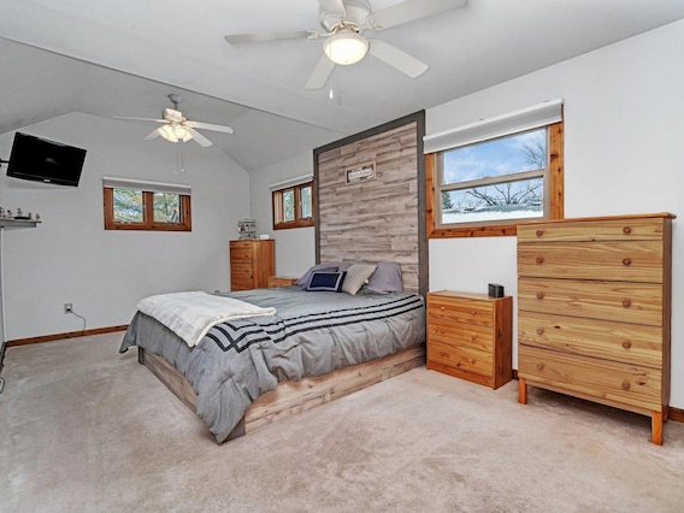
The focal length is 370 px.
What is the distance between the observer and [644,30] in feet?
7.49

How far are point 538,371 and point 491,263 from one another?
1021mm

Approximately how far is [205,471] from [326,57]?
2291mm

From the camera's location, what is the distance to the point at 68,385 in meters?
3.06

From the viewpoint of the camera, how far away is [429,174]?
3.62 meters

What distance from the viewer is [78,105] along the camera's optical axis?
14.8 feet

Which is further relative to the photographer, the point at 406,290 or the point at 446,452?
the point at 406,290

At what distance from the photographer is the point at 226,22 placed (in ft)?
7.19

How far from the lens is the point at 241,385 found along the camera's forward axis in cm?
213

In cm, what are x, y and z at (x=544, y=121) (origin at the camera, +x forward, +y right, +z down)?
(274, 154, -102)

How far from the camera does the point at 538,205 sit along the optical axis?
115 inches

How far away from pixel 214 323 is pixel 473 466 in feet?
5.53

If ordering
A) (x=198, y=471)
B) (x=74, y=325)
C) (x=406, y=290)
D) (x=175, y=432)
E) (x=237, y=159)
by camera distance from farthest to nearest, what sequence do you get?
1. (x=237, y=159)
2. (x=74, y=325)
3. (x=406, y=290)
4. (x=175, y=432)
5. (x=198, y=471)

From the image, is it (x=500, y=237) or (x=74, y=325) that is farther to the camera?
(x=74, y=325)

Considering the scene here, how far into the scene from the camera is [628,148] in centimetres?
241

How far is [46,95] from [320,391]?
3.89 m

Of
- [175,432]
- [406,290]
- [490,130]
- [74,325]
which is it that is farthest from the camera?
[74,325]

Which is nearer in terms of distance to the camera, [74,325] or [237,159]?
[74,325]

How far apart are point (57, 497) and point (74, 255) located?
3.90 m

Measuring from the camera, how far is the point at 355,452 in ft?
6.51

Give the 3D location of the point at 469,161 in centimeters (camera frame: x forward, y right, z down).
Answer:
(337, 117, -87)

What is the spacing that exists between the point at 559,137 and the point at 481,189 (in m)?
0.74

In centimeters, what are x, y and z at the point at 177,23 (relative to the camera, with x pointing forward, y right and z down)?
(221, -96, -137)
